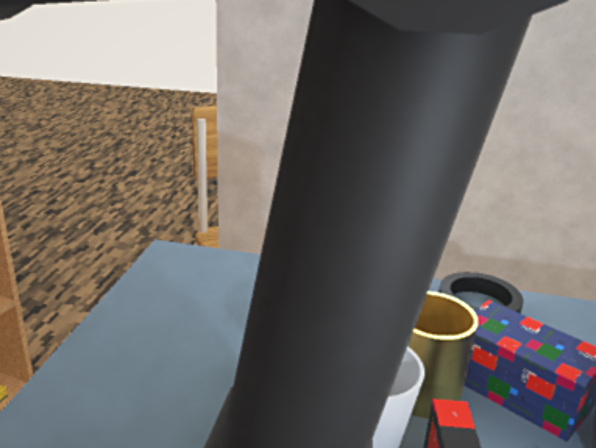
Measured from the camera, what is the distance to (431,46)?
0.209 meters

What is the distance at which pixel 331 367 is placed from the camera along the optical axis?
27.5 centimetres

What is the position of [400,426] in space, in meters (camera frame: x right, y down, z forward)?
(0.085, 0.170, 0.511)

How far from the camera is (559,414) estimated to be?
58.8 centimetres

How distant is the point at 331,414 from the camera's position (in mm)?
290

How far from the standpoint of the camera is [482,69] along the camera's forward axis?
21.9 cm

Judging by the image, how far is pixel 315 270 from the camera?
0.256 meters

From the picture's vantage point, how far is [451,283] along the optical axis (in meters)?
0.803

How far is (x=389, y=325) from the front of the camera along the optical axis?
10.67 inches

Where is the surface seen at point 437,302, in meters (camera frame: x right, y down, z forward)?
(0.145, 0.081, 0.638)

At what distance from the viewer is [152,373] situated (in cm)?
64.0
